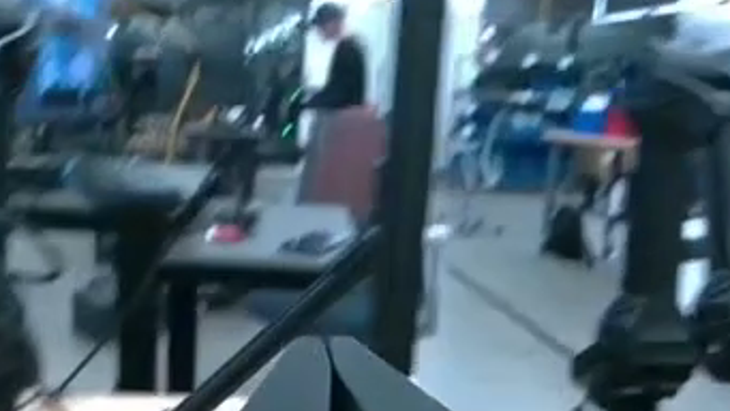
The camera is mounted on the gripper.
Looking at this photo, what's the depth of the surface at (647, 257) in m? Digits only.
0.69
From this vantage point, how far off is the surface at (497, 212) in m? Digits only.
5.71
Q: distance between the surface at (647, 257) and the surface at (497, 212) in m? Digits only.
5.07
Can you tell how far the surface at (561, 50) is from the camera in m? Digits only.
5.26
Can you tell how far the surface at (551, 84) is from the camera in m? Digits only.
5.36
How much extra distance from the camera does the surface at (621, 3) have compared with the surface at (170, 255) in m? Digits only.
3.98
